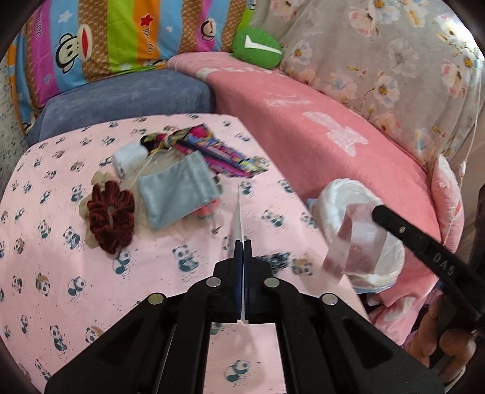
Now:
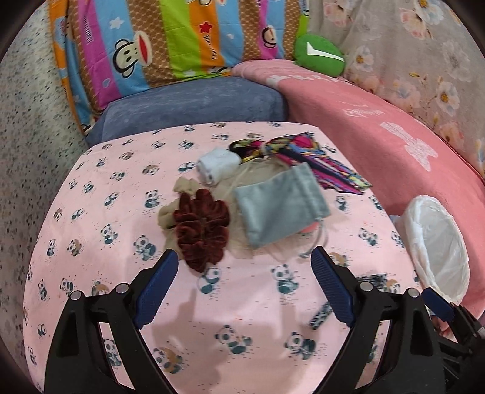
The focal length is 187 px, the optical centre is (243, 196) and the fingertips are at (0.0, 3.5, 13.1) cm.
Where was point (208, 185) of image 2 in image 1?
[120, 178]
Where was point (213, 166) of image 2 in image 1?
[123, 160]
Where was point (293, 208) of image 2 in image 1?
[184, 194]
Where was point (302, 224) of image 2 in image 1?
[191, 207]
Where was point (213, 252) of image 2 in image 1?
[120, 235]
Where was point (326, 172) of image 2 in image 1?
[218, 159]
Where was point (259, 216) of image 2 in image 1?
[157, 202]
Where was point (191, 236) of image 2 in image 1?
[99, 222]
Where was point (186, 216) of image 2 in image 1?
[95, 205]
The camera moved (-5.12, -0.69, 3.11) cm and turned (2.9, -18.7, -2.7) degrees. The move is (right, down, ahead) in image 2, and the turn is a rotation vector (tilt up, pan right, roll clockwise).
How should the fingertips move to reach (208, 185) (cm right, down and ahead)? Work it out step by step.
Same point in image 1: (120, 178)
Lens distortion: too large to triangulate
Depth ≈ 28.0 cm
Right of the camera = (x - centre x) × depth / focal length = (208 - 243) × 28.0 / 187 = -5.2 cm
Down from the camera = (y - centre y) × depth / focal length = (185 - 196) × 28.0 / 187 = -1.6 cm
Offset = (right, down, depth) - fingertips = (-5.2, -1.6, 28.0) - (0.0, 3.5, 13.1) = (-5.2, -5.1, 14.9) cm
Between the fingers? no
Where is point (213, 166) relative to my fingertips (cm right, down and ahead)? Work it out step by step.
Same point in image 1: (123, 160)
Lens distortion: too large to triangulate
Depth ≈ 25.3 cm
Right of the camera = (x - centre x) × depth / focal length = (213 - 243) × 25.3 / 187 = -4.1 cm
Down from the camera = (y - centre y) × depth / focal length = (166 - 196) × 25.3 / 187 = -4.1 cm
Offset = (right, down, depth) - fingertips = (-4.1, -4.1, 25.3) - (0.0, 3.5, 13.1) = (-4.1, -7.6, 12.2) cm
Between the fingers? no
